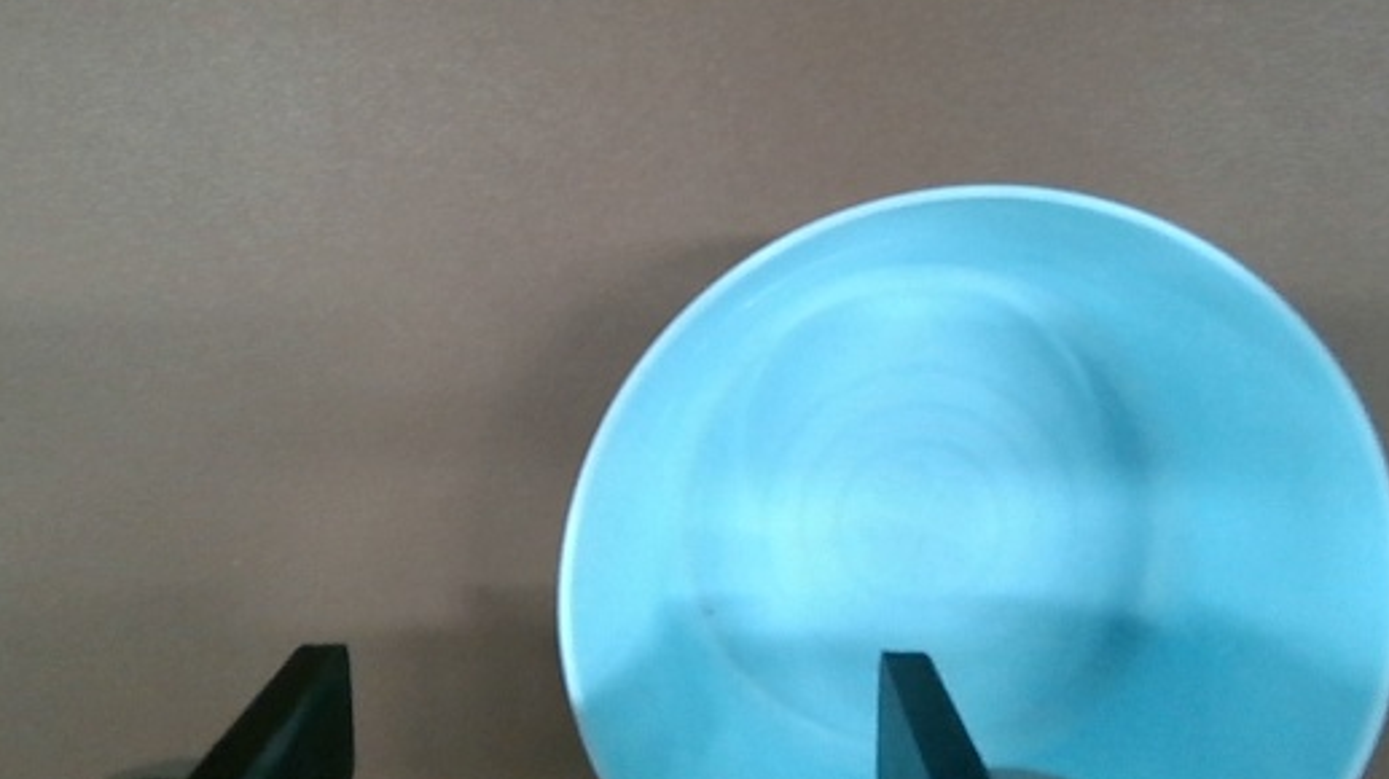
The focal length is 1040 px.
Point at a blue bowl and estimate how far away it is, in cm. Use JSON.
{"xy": [1003, 431], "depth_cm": 18.9}
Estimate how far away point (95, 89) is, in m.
0.193
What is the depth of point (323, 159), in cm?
19.2
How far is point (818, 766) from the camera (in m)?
0.185
